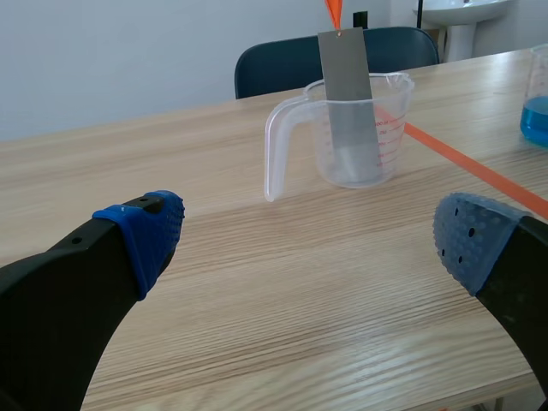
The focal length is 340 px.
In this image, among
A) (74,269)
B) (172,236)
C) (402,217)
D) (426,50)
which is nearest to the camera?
(74,269)

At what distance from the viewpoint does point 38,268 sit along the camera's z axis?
0.07 metres

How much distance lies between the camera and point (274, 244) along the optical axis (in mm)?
258

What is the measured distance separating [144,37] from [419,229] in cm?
135.9

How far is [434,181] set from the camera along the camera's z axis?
30.9 centimetres

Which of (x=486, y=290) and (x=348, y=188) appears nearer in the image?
(x=486, y=290)

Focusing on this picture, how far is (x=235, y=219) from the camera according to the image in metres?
0.29

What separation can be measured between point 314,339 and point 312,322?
0.01 m

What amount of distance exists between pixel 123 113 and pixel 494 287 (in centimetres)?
152.6

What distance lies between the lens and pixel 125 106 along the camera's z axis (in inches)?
53.93

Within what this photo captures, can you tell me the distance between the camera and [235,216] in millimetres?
298

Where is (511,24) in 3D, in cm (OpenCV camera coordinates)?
(141.1, -112.7, 200.5)

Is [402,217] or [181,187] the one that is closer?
[402,217]

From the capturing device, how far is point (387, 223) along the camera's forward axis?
0.868ft

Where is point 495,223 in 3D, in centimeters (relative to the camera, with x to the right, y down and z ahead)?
(5.7, 0.3, 8.7)

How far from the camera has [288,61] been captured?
716mm

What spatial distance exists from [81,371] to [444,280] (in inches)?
7.83

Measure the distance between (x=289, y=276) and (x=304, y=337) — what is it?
0.05 meters

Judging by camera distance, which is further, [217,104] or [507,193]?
[217,104]

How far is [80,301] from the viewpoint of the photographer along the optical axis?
0.253ft

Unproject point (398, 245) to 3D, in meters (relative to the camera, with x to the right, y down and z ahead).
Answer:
(0.087, 0.024, 0.241)

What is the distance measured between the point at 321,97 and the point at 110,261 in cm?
27.8

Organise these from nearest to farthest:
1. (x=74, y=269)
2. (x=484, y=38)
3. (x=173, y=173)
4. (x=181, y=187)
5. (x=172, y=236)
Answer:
(x=74, y=269)
(x=172, y=236)
(x=181, y=187)
(x=173, y=173)
(x=484, y=38)
